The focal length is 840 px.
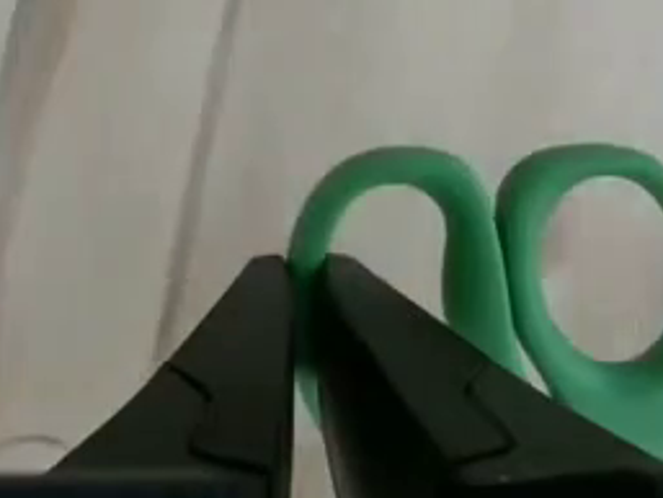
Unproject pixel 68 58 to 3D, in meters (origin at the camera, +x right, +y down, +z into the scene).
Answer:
(-0.056, -0.040, 0.170)

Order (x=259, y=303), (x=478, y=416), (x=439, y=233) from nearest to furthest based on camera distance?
(x=478, y=416) → (x=259, y=303) → (x=439, y=233)

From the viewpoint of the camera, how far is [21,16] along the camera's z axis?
0.167 meters

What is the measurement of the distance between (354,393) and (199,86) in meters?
0.111

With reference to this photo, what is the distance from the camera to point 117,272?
0.577 ft

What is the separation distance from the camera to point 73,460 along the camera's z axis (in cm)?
6.2

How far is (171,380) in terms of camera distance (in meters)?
0.073

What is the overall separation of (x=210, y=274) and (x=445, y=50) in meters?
0.075

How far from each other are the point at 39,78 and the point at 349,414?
11.6cm

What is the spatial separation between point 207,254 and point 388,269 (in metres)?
0.042

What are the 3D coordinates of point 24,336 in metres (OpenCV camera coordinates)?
(-0.064, 0.018, 0.171)

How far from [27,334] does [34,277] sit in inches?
0.47

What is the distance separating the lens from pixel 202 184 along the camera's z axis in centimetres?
18.0

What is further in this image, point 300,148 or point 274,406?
point 300,148

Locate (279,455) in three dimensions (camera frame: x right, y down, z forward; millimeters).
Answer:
(-4, 17, 71)

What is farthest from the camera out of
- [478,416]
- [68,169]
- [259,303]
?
[68,169]

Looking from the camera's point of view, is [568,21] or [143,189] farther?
[568,21]

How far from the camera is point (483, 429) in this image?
6.5cm

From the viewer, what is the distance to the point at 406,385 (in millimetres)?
72

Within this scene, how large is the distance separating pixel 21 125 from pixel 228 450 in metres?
0.127

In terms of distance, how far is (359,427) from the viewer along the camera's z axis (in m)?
0.084

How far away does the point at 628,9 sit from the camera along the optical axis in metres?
0.209

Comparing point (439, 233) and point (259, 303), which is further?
point (439, 233)
